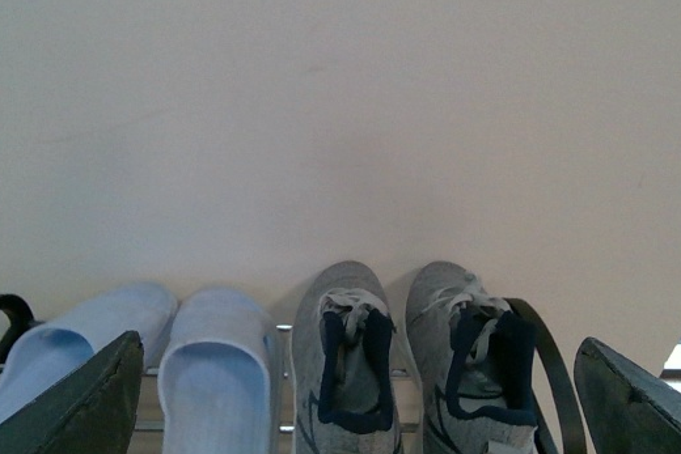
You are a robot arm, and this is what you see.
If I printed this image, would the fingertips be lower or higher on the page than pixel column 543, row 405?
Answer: higher
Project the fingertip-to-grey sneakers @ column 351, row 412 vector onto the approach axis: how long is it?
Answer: 14.9 cm
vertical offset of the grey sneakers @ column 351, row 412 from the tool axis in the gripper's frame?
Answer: 18.9 cm down
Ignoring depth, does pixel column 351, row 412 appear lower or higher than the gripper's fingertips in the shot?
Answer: lower
